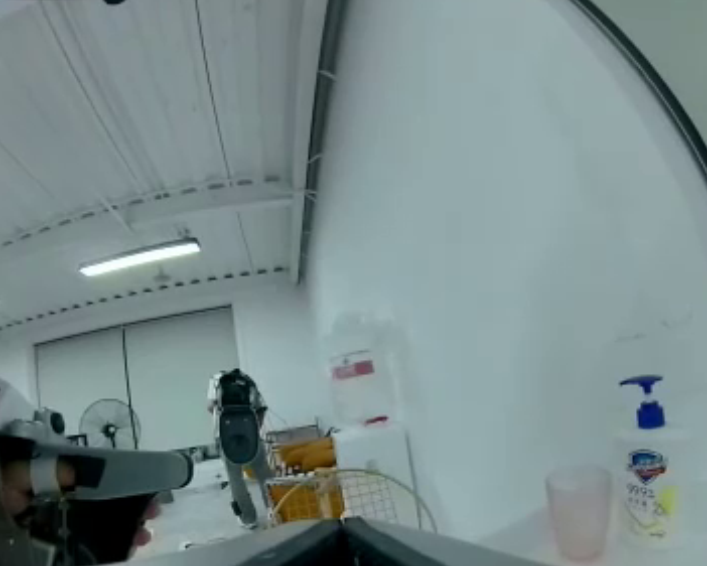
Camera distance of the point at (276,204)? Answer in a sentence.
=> The distance from the camera to the point at (276,204) is 285 cm.
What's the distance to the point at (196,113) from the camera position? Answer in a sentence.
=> Along the camera's viewing axis, the point at (196,113) is 195 cm out.
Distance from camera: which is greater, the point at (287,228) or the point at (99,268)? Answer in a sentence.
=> As for the point at (287,228) and the point at (99,268), the farther away is the point at (287,228).
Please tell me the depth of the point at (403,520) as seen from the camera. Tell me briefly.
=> The camera depth at the point at (403,520) is 99 cm.
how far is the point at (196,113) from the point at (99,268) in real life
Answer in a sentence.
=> The point at (99,268) and the point at (196,113) are 181 cm apart.
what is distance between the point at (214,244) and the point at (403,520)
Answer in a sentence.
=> The vector from the point at (214,244) to the point at (403,520) has a length of 359 cm.
